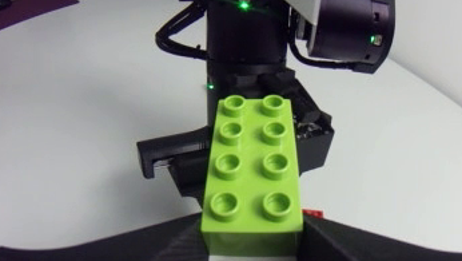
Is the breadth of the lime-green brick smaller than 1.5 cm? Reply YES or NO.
NO
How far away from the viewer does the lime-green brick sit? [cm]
roughly 9.5 cm
